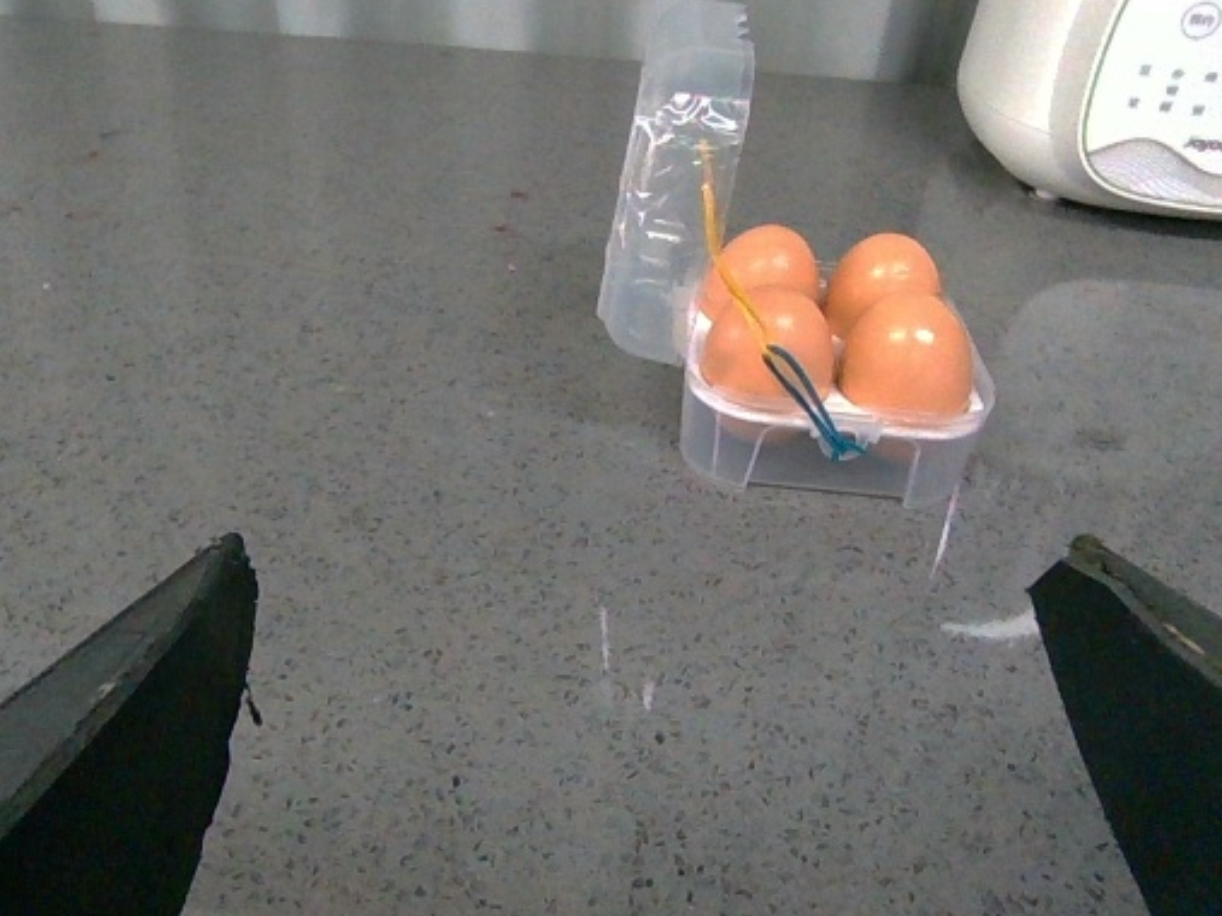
Width-wise, the egg @ <907, 365> comes in at 0.04m.
The distance between the camera and the egg @ <907, 365> comes out to 0.30m.
